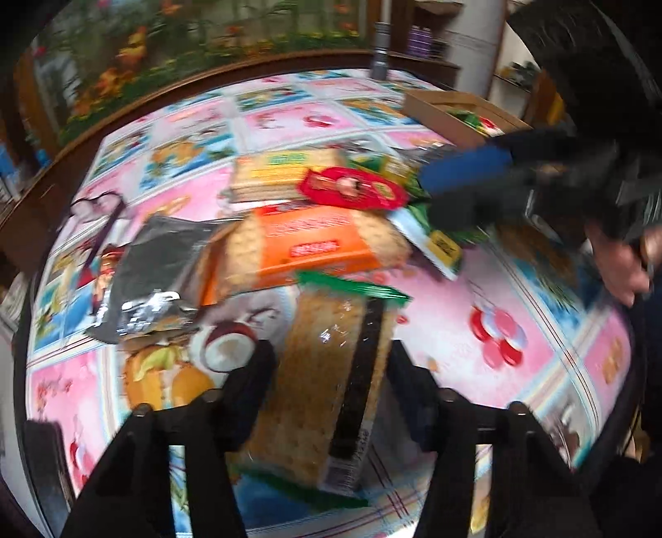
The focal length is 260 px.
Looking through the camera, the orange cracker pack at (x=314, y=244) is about 0.139 m away.
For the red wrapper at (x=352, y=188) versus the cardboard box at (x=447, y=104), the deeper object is the cardboard box.
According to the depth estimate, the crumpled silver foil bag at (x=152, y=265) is 0.111 m from the camera.
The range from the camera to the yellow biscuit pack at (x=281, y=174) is 0.181 m.
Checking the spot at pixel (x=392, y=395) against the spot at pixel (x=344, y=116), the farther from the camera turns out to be the spot at pixel (x=344, y=116).
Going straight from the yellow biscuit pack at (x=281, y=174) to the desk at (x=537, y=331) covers 0.218 m.
